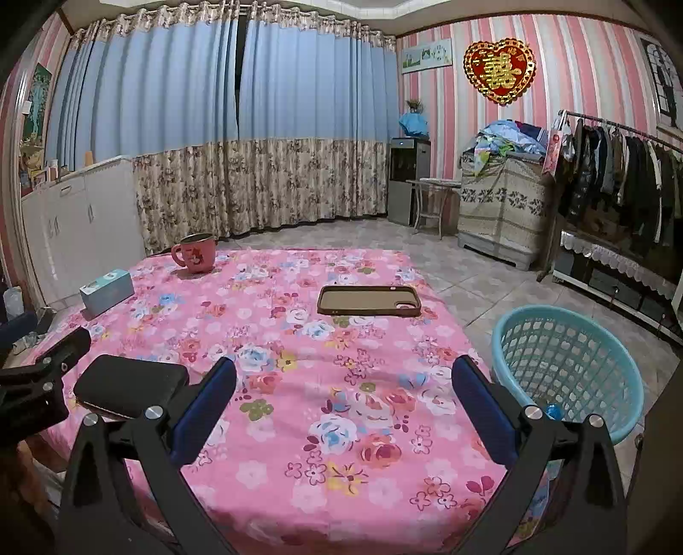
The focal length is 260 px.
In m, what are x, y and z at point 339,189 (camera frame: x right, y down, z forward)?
(-0.042, -1.024, 2.852)

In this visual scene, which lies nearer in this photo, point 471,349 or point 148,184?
point 471,349

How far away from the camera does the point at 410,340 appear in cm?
31.1

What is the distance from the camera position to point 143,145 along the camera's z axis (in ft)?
5.107

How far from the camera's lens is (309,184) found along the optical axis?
265.6 cm

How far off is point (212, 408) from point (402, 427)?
0.171 m

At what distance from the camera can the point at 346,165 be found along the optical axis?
9.088ft

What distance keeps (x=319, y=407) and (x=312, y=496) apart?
86mm

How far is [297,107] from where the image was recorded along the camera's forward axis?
223.0 cm

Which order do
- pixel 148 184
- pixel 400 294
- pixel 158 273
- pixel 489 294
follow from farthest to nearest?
pixel 148 184 > pixel 489 294 > pixel 158 273 > pixel 400 294

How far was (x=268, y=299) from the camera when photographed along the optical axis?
0.402 meters

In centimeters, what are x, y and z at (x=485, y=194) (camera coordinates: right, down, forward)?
(117.5, -70.0, 185.5)

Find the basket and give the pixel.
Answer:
(568, 363)

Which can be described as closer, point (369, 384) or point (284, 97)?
point (369, 384)

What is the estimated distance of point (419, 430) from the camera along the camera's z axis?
0.630ft

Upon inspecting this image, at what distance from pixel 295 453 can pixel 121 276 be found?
462 mm

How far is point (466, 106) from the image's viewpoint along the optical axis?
6.882 ft

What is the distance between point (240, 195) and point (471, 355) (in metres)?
2.451
